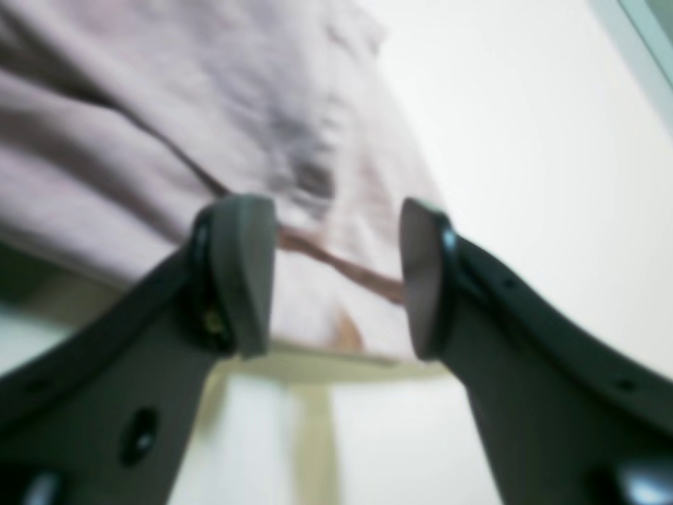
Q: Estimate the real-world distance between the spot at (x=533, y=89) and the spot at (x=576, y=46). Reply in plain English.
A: Close to 9.0 centimeters.
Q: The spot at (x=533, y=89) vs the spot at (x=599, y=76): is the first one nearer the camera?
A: yes
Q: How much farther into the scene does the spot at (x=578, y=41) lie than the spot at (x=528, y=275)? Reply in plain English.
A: Looks like 8.7 centimeters.
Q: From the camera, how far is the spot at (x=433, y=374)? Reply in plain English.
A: Roughly 17.6 centimeters.
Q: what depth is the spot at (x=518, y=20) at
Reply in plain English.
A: I'd say 27.4 centimeters.
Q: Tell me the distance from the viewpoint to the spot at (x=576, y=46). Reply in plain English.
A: Its depth is about 30.7 centimeters.
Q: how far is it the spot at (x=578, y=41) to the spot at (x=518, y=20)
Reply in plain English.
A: roughly 7.5 centimeters
